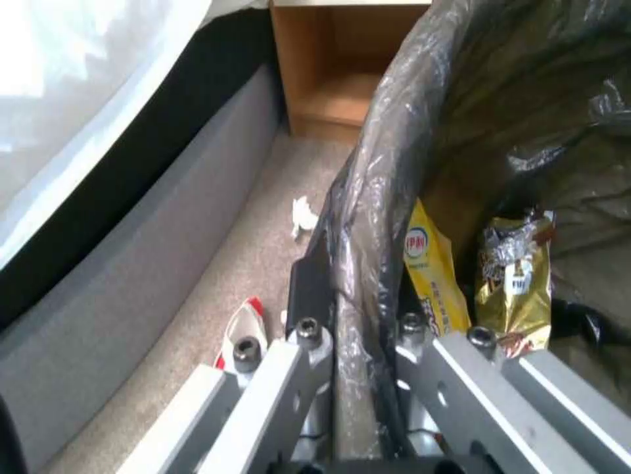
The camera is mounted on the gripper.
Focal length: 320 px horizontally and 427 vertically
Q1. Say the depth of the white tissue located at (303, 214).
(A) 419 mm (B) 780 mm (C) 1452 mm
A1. B

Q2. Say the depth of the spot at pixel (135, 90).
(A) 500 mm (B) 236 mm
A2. A

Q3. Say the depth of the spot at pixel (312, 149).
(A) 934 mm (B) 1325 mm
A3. A

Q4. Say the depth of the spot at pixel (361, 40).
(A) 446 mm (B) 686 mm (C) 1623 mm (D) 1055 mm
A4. D

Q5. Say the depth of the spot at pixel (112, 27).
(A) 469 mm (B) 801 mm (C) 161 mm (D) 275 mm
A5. A

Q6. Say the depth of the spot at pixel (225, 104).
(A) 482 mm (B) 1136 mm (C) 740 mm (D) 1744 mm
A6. C

